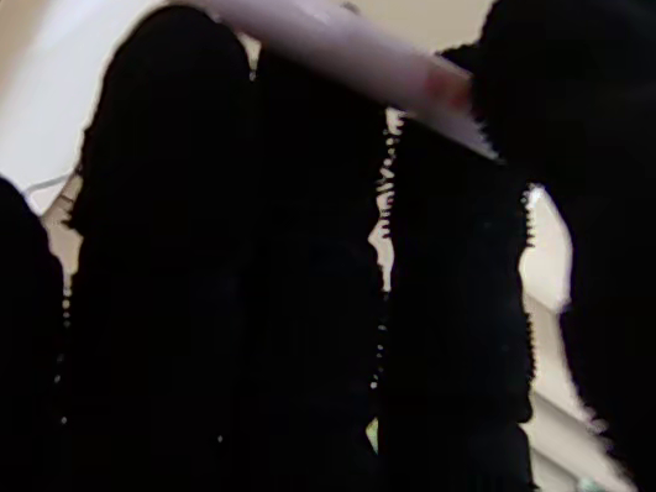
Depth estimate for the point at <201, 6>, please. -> About 8.7 centimeters from the camera.
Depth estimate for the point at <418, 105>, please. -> About 10.0 centimeters from the camera.
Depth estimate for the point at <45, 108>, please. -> About 34.7 centimeters from the camera.
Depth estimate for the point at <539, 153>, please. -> About 7.4 centimeters from the camera.
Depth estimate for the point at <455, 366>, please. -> About 10.5 centimeters from the camera.
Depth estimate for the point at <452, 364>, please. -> About 10.5 centimeters from the camera.
